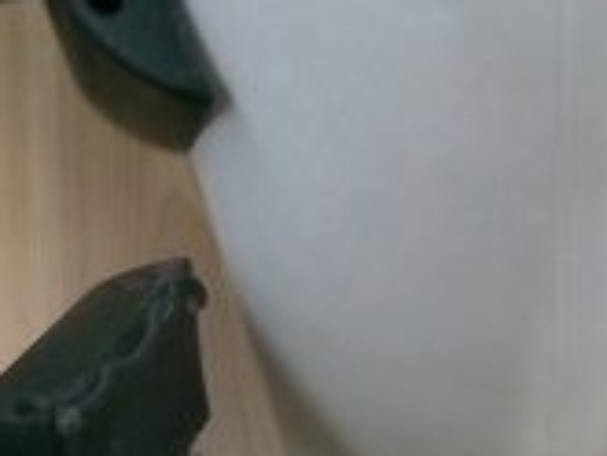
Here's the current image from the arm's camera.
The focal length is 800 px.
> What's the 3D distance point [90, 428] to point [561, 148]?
Around 5.2 centimetres, point to point.
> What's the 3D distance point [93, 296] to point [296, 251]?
Around 2.3 centimetres, point to point.
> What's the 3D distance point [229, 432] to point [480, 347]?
Around 12.9 centimetres, point to point.
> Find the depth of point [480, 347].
Roughly 9.2 centimetres from the viewpoint.
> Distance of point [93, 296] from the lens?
Around 9.2 centimetres.
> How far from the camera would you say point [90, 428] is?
That's 6.9 centimetres.
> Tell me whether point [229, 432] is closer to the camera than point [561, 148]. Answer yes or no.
No
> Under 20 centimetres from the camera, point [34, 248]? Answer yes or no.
No
